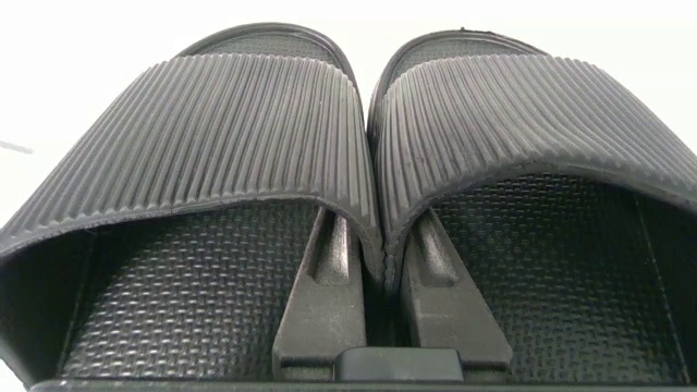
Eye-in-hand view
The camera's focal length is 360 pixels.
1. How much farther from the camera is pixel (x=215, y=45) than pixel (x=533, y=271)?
4.1 centimeters
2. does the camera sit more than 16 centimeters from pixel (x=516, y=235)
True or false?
false
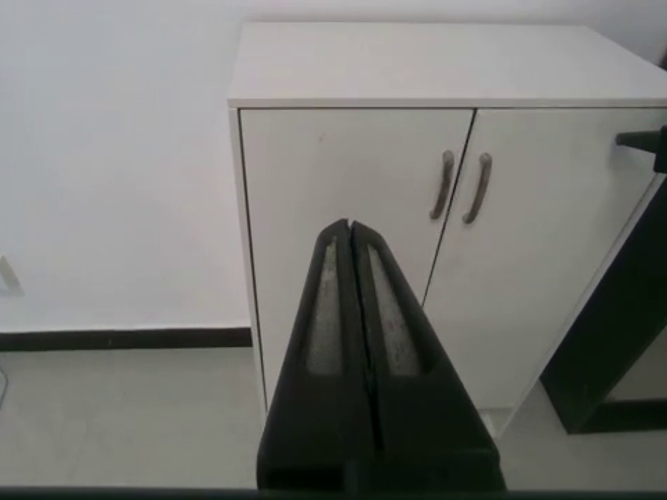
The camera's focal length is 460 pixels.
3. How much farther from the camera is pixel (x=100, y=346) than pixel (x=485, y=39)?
51.4 centimeters
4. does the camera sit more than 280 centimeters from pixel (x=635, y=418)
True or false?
false
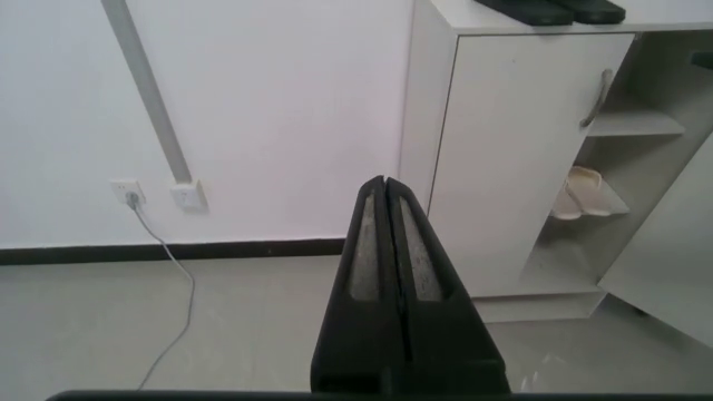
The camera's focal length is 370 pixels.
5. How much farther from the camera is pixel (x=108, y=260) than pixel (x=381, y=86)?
35.8 centimeters
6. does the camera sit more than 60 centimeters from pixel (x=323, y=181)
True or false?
true
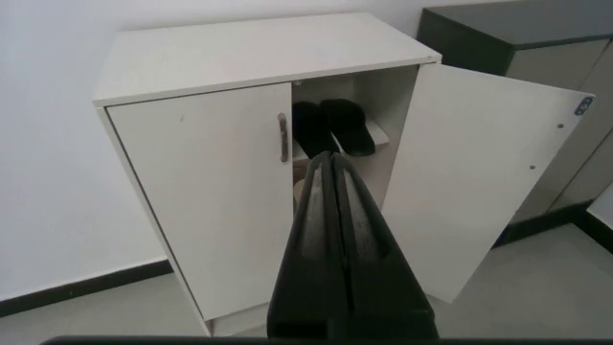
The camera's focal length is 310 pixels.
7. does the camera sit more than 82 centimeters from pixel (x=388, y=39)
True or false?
false
